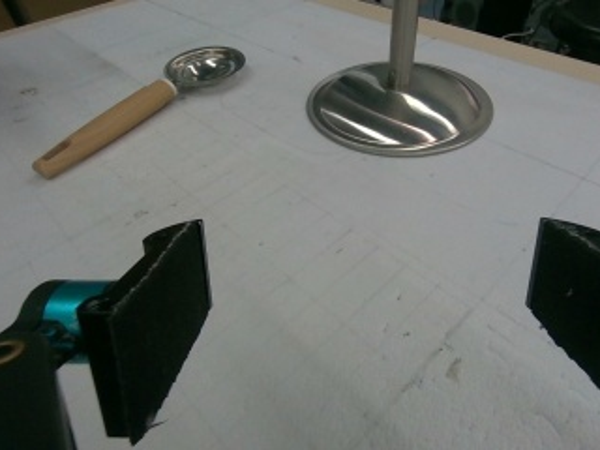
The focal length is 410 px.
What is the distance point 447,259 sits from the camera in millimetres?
211

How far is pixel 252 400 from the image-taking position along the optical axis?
0.170 metres

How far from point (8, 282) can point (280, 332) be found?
0.504 ft

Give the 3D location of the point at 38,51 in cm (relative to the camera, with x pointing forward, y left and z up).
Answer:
(46.3, 28.6, 19.1)

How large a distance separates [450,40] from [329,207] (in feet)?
0.910

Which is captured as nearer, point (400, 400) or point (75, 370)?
point (400, 400)

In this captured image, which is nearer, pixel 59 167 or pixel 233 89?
pixel 59 167

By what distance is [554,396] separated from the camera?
0.515 ft

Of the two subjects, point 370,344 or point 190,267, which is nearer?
point 190,267

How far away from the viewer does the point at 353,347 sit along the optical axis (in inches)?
7.13

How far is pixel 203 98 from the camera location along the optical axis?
35.8 cm

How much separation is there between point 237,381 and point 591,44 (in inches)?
41.61

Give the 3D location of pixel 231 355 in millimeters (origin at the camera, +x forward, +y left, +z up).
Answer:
(185, 30, -58)

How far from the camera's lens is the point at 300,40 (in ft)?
1.424

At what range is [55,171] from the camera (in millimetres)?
291

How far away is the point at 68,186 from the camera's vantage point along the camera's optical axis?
0.284 meters

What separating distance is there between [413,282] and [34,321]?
0.167 m
